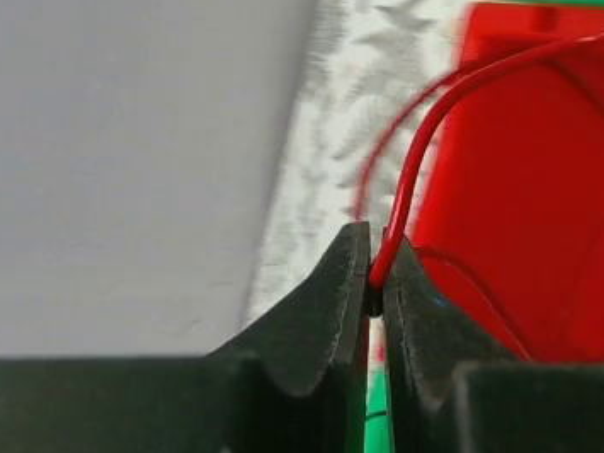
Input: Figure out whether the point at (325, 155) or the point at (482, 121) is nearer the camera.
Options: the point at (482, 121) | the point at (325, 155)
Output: the point at (482, 121)
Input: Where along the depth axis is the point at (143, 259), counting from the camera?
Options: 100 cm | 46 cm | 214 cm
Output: 46 cm
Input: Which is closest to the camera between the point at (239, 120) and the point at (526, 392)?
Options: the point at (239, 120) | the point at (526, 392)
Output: the point at (526, 392)
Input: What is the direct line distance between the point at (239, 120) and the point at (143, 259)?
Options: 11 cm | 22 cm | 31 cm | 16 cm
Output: 11 cm
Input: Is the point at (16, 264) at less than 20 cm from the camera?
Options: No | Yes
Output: No
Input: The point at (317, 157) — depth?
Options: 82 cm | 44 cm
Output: 44 cm
